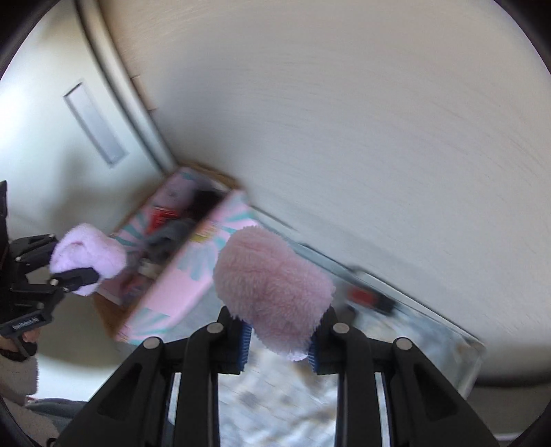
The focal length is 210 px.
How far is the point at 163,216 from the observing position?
1.178 feet

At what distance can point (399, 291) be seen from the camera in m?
0.254

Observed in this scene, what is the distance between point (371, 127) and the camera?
122 mm

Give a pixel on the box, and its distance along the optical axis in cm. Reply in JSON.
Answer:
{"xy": [192, 272], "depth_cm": 29.6}

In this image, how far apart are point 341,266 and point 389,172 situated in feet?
0.652

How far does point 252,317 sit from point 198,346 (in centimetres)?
3.1

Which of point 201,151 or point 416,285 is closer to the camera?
point 416,285

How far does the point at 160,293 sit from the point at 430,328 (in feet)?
1.342

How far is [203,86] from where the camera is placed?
0.191 metres

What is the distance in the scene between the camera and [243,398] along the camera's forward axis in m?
0.235

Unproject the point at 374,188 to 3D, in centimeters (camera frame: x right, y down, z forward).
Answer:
(8.4, -3.7, 16.3)

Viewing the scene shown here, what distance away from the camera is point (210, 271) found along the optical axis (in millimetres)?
329

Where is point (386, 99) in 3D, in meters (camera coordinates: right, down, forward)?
(0.068, -0.081, 0.098)

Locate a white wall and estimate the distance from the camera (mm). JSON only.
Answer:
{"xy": [344, 138], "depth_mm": 145}

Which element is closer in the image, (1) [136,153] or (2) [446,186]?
(2) [446,186]

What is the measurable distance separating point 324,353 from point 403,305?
0.843 ft

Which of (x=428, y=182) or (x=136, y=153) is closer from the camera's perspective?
(x=428, y=182)

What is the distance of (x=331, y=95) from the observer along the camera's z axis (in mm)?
122

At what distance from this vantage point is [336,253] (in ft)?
0.971
